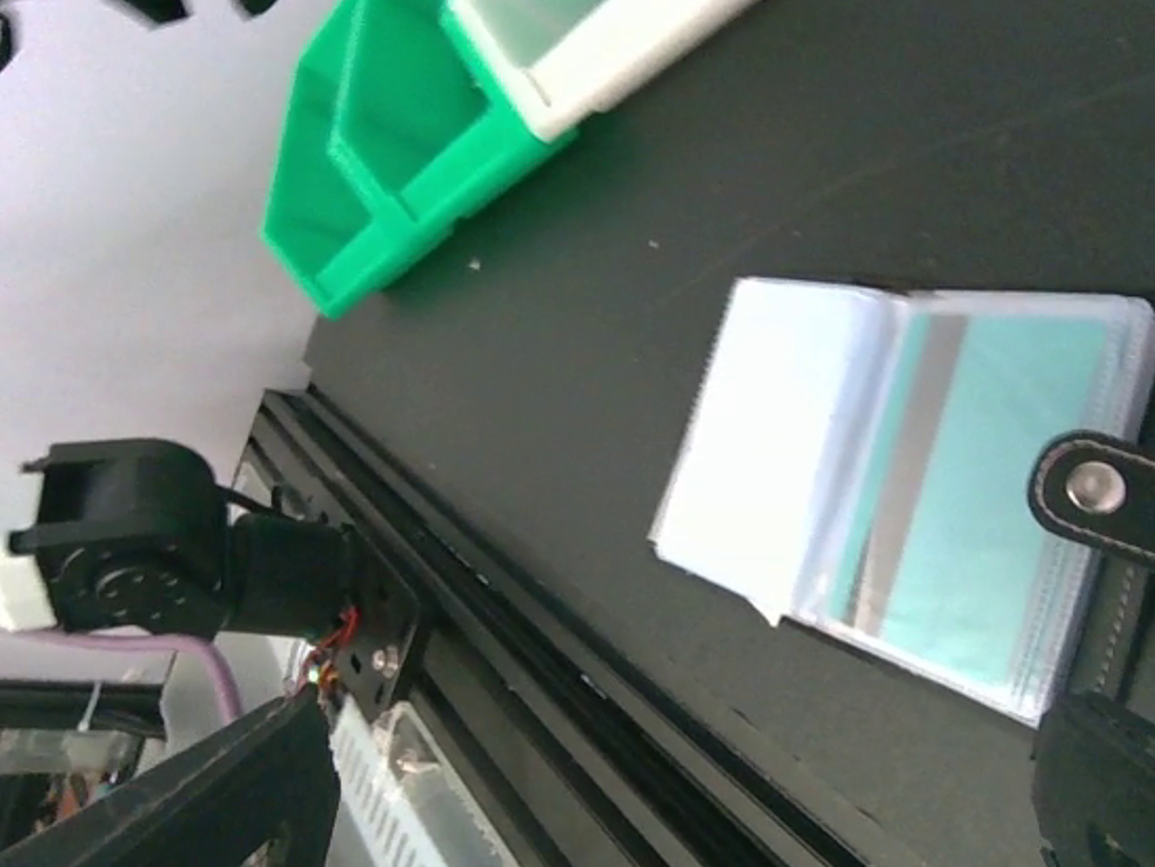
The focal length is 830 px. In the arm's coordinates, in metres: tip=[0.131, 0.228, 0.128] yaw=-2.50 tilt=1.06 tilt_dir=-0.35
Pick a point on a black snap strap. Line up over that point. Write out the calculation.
Black snap strap: at (1143, 503)
Where the gripper would land: (1087, 747)
Offset right in the picture ≈ 0.027 m
Offset up in the picture ≈ 0.042 m
Picture right, in the arm's axes = (cos(yaw), sin(yaw)) = (cos(-2.50), sin(-2.50)) = (-0.801, -0.598)
Picture up, in the arm's axes = (-sin(yaw), cos(yaw)) = (0.598, -0.801)
Move = offset right × picture right + offset up × picture up = 0.027 × (-0.801, -0.598) + 0.042 × (0.598, -0.801) = (0.003, -0.050) m
Goal = tip + move = (0.131, 0.228) + (0.003, -0.050) = (0.134, 0.178) m
Distance to move = √(0.003² + (-0.050)²) = 0.050 m
Lined up to begin with (within 0.02 m)? 0.050 ≥ 0.02, so no
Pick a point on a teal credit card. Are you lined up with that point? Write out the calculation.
Teal credit card: at (985, 501)
Where the gripper would land: (1087, 747)
Offset right in the picture ≈ -0.010 m
Offset up in the picture ≈ 0.055 m
Picture right, in the arm's axes = (cos(yaw), sin(yaw)) = (cos(-2.50), sin(-2.50)) = (-0.801, -0.598)
Picture up, in the arm's axes = (-sin(yaw), cos(yaw)) = (0.598, -0.801)
Move = offset right × picture right + offset up × picture up = -0.010 × (-0.801, -0.598) + 0.055 × (0.598, -0.801) = (0.041, -0.038) m
Goal = tip + move = (0.131, 0.228) + (0.041, -0.038) = (0.172, 0.190) m
Distance to move = √(0.041² + (-0.038)²) = 0.056 m
Lined up (within 0.02 m)? 0.056 ≥ 0.02, so no
